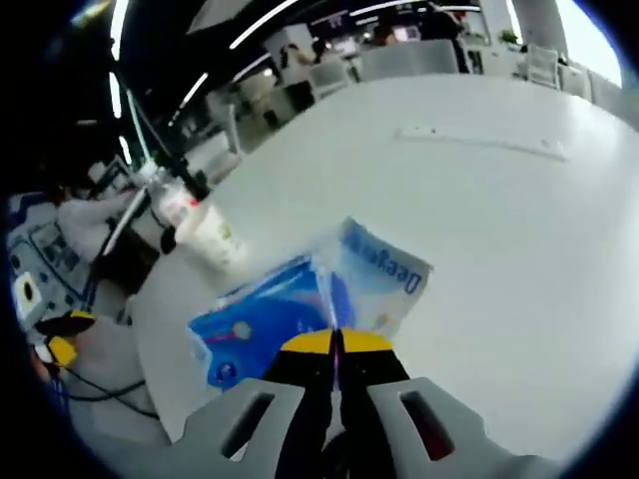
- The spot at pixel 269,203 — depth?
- It's 32.2 cm away.
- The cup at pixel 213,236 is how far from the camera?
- Maybe 20.9 cm.
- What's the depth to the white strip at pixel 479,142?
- That's 22.8 cm.
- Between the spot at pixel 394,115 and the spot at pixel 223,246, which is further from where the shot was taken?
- The spot at pixel 394,115, I'd say.
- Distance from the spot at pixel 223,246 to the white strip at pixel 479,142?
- I get 37.0 cm.
